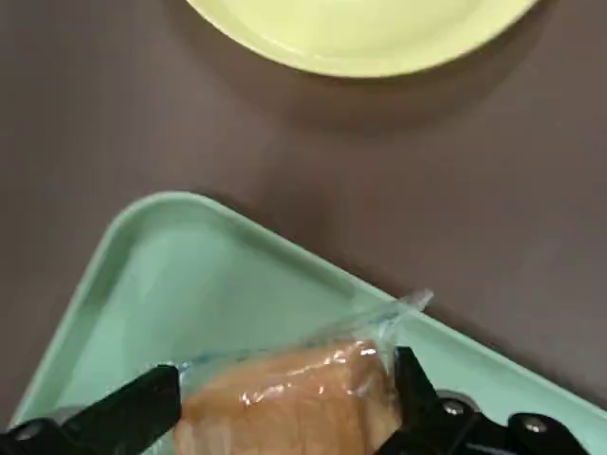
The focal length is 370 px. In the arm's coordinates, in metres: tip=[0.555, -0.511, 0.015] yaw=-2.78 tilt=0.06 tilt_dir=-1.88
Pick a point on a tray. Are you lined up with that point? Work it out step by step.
Tray: at (182, 275)
Spot straight below the gripper: (285, 352)
Gap right in the image ≈ -0.046 m
Gap up in the image ≈ 0.030 m
Image right, in the arm's axes = (cos(yaw), sin(yaw)) = (cos(-2.78), sin(-2.78)) = (-0.935, -0.354)
Image up, in the arm's axes = (-sin(yaw), cos(yaw)) = (0.354, -0.935)
Move = gap right × image right + gap up × image up = -0.046 × (-0.935, -0.354) + 0.030 × (0.354, -0.935) = (0.054, -0.012) m
Goal = tip + move = (0.555, -0.511) + (0.054, -0.012) = (0.609, -0.523) m
Length of the move = √(0.054² + (-0.012)²) = 0.055 m
Lined up (within 0.02 m)? 0.055 ≥ 0.02, so no
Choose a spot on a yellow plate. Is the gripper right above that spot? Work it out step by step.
Yellow plate: at (353, 38)
Spot straight below the gripper: (285, 352)
Gap right in the image ≈ 0.030 m
Gap up in the image ≈ 0.132 m
Image right, in the arm's axes = (cos(yaw), sin(yaw)) = (cos(-2.78), sin(-2.78)) = (-0.935, -0.354)
Image up, in the arm's axes = (-sin(yaw), cos(yaw)) = (0.354, -0.935)
Move = gap right × image right + gap up × image up = 0.030 × (-0.935, -0.354) + 0.132 × (0.354, -0.935) = (0.019, -0.134) m
Goal = tip + move = (0.555, -0.511) + (0.019, -0.134) = (0.574, -0.645) m
Length of the move = √(0.019² + (-0.134)²) = 0.135 m
Lined up (within 0.02 m)? 0.135 ≥ 0.02, so no
